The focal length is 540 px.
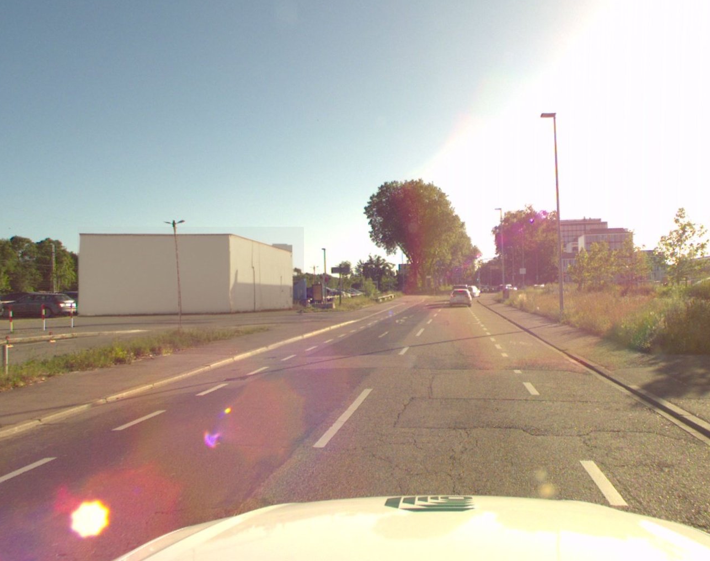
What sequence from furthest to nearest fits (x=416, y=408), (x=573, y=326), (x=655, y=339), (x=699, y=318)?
(x=573, y=326) → (x=699, y=318) → (x=655, y=339) → (x=416, y=408)

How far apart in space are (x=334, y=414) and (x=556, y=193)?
59.0ft

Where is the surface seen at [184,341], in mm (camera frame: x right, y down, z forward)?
(-4559, 1676, 15382)

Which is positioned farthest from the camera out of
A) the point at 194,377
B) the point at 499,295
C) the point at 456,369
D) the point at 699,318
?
the point at 499,295

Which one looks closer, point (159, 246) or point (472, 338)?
point (472, 338)

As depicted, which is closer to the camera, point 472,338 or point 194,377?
point 194,377

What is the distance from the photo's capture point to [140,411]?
7529 mm

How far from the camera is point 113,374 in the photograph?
1081 cm

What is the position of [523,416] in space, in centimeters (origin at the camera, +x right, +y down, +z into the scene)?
(197, 156, 595)

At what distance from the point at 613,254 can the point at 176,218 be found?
42.7 m

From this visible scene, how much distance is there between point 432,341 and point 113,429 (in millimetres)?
9251

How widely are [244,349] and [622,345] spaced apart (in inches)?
376

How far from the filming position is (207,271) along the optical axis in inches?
2478

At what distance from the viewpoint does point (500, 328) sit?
59.4 ft

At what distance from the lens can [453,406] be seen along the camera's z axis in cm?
651

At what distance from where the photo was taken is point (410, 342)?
14099 millimetres

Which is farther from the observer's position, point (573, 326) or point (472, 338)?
point (573, 326)

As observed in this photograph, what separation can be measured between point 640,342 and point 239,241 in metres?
18.0

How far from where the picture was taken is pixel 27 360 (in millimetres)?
12119

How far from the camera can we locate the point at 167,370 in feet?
37.2

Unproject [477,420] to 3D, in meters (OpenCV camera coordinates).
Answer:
(1.40, 1.56, 5.88)

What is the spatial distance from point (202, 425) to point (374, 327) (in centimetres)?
1384

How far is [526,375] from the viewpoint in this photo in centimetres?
877
